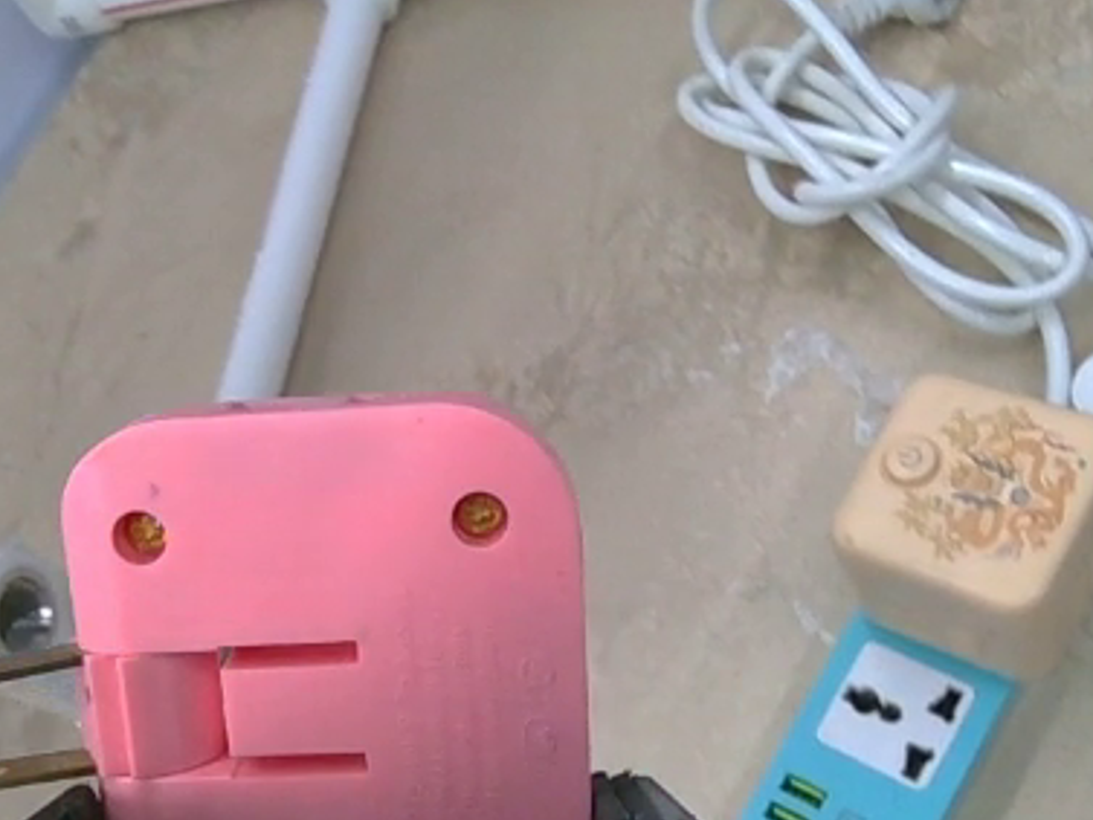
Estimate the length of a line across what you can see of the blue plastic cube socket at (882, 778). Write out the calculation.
Physical size ≈ 4.9 cm
Edges: (789, 728), (950, 816)
Apparent size = sqrt((950 - 789)^2 + (816 - 728)^2) = 183 px
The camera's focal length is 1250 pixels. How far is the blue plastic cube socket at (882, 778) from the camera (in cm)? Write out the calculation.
Distance = focal length * physical size / apparent size = 1250 * 4.9 / 183 = 33.5 cm
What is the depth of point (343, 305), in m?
0.524
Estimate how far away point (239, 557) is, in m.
0.129
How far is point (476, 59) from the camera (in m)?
0.545
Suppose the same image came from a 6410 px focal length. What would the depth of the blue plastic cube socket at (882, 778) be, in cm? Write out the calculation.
Distance = focal length * physical size / apparent size = 6410 * 4.9 / 183 = 171.6 cm
